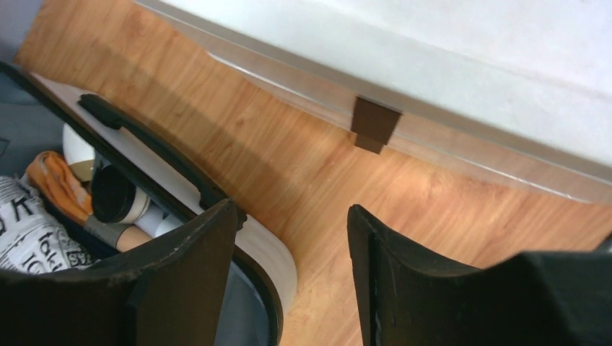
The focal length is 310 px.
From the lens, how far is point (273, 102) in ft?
1.166

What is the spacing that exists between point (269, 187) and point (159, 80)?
19.6 centimetres

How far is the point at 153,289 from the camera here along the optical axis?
69mm

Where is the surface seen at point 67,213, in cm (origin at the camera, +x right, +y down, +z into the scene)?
(-26.9, 4.9, 35.1)

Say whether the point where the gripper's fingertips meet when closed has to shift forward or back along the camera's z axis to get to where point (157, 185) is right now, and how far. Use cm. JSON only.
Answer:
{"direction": "forward", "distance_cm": 11.9}

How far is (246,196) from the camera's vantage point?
0.366 m

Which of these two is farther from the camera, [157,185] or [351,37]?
[157,185]

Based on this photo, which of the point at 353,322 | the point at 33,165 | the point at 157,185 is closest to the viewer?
the point at 157,185

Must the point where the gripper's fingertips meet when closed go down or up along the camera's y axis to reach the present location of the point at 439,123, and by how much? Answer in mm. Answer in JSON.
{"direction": "up", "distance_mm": 36}

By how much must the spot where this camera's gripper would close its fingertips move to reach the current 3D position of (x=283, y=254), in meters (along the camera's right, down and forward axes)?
(-0.015, 0.069, 0.177)

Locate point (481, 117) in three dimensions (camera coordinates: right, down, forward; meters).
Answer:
(0.050, -0.015, 0.085)

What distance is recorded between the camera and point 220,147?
0.371 m

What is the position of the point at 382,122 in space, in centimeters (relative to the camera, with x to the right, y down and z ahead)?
(3.5, -2.1, 13.4)

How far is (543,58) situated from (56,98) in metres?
0.363

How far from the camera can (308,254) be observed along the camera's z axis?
1.154 feet

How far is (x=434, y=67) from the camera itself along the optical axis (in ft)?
0.287

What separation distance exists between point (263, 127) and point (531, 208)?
29.0 centimetres

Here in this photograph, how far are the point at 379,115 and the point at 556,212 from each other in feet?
0.918

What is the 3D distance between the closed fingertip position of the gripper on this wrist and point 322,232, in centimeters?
20.7

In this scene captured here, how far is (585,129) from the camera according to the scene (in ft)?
0.262

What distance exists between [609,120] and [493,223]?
0.874ft

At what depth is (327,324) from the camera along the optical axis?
34.9 cm

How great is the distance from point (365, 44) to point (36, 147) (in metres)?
0.463

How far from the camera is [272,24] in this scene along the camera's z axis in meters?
0.098

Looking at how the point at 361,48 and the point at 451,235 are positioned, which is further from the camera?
the point at 451,235

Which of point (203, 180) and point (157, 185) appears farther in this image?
point (203, 180)

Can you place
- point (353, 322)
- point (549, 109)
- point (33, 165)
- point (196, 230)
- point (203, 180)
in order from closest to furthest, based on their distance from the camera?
point (549, 109), point (196, 230), point (203, 180), point (353, 322), point (33, 165)
